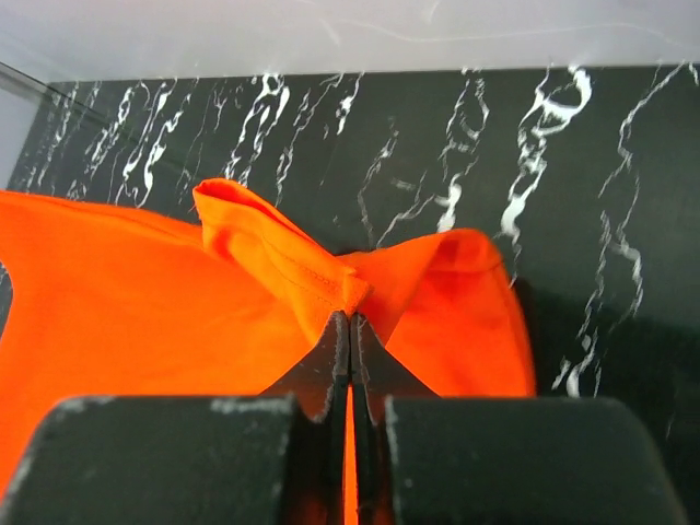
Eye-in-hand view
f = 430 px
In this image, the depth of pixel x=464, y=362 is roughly 19.6cm.
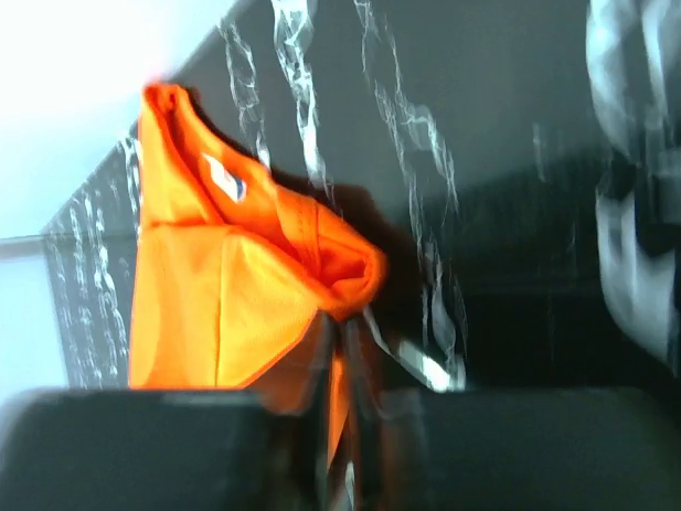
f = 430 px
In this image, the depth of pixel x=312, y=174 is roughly 17.0cm.
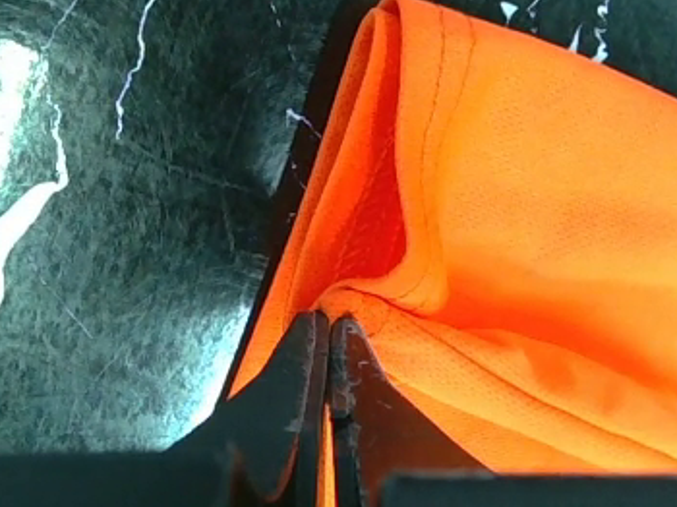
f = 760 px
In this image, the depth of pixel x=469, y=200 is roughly 16.3cm.
